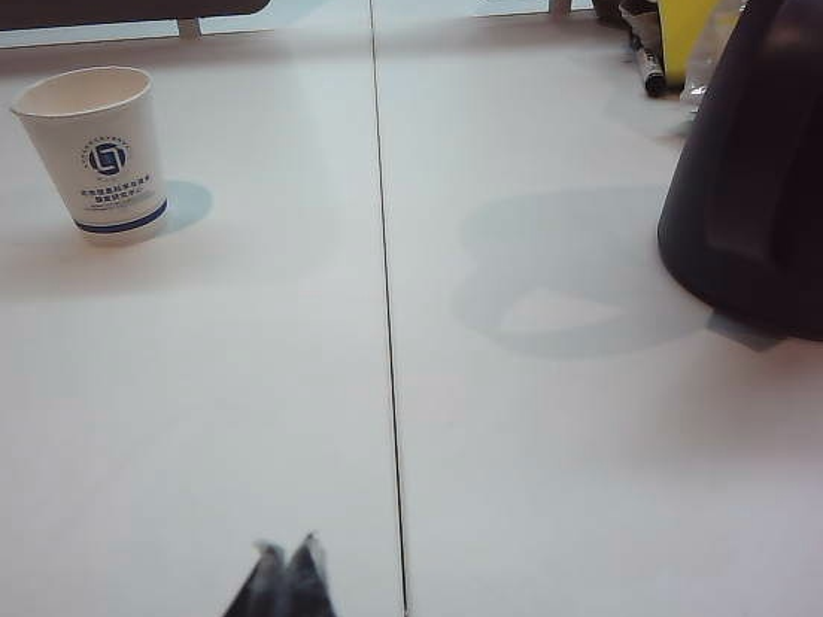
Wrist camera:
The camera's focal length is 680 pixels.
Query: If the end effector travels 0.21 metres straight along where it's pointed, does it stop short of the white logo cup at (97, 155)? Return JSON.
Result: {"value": true}
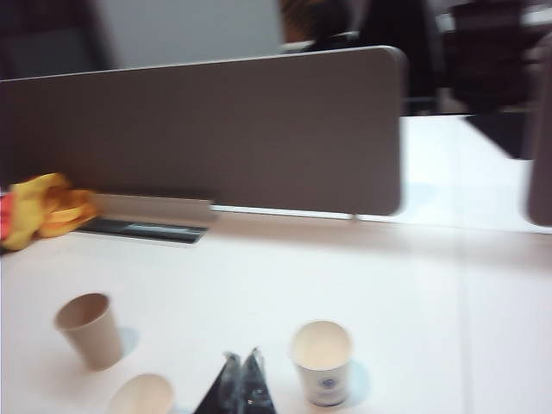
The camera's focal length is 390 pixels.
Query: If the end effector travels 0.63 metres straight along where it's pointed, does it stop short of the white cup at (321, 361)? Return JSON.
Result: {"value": false}
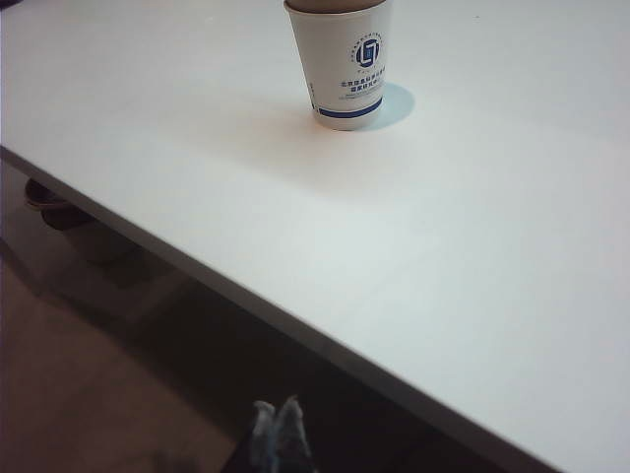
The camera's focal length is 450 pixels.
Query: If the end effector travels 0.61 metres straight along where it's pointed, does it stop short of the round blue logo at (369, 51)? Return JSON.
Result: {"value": false}
